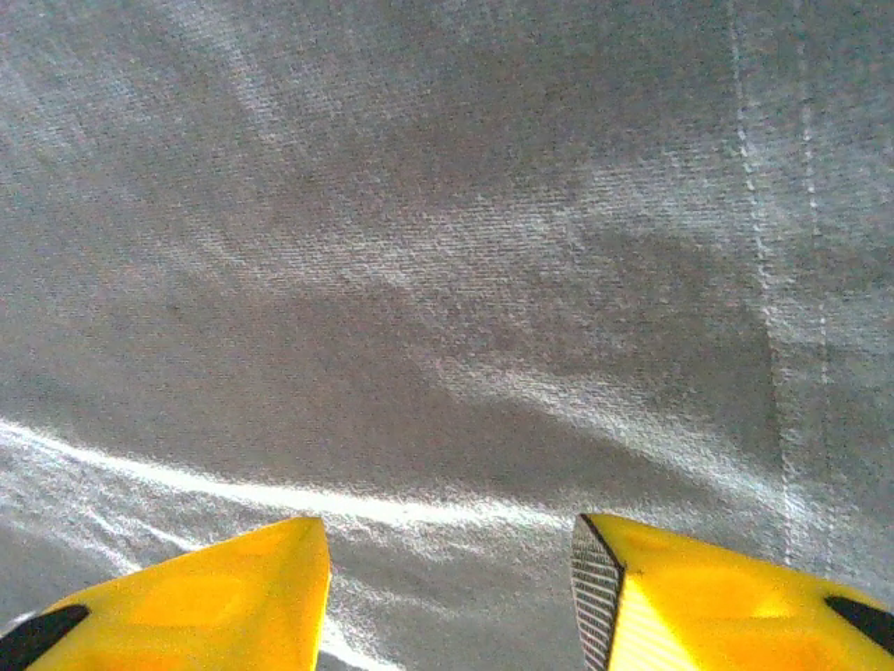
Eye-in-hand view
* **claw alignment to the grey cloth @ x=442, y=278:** 0.1 inches to the left and 1.6 inches up
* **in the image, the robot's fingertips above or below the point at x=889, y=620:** above
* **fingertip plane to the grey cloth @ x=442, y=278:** 0.8 inches
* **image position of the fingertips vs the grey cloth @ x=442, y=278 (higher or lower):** lower
